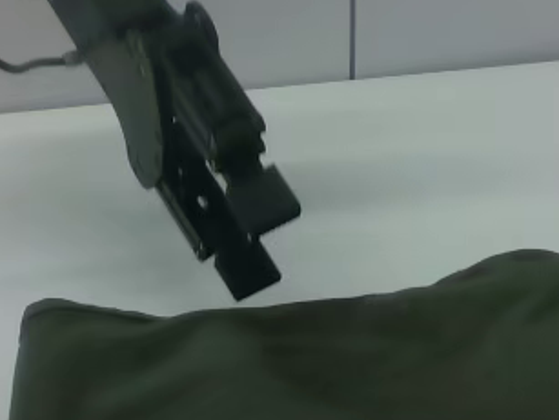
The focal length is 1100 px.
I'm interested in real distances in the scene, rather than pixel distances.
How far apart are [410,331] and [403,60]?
0.370 metres

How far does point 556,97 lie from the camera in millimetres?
742

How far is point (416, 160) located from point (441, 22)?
177 millimetres

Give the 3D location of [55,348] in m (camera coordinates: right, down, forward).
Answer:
(-0.091, 0.056, 0.447)

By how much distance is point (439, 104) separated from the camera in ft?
2.411

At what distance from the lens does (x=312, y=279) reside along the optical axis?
523mm

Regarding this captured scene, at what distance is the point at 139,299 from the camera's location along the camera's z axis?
1.675 ft

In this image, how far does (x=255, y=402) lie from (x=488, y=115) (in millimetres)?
355

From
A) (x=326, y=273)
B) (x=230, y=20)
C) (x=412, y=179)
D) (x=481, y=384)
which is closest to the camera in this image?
(x=481, y=384)

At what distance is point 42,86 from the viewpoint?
74.6 centimetres

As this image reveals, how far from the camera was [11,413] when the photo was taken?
410 millimetres

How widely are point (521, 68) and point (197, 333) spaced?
0.417 m

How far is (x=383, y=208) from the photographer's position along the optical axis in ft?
1.945

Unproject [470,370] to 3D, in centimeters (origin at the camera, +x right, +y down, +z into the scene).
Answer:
(7.5, 6.3, 43.4)

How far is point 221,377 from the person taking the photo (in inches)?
17.02

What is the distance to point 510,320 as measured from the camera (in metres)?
0.460

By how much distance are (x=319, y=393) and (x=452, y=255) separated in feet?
0.470

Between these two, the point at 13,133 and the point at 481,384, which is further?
the point at 13,133

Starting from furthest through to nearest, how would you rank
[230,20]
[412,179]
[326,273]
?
[230,20] > [412,179] > [326,273]

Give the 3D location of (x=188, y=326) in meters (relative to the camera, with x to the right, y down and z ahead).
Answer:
(-0.039, 0.050, 0.471)

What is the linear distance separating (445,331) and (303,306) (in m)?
0.067

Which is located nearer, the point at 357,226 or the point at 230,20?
the point at 357,226

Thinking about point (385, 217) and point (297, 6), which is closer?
point (385, 217)
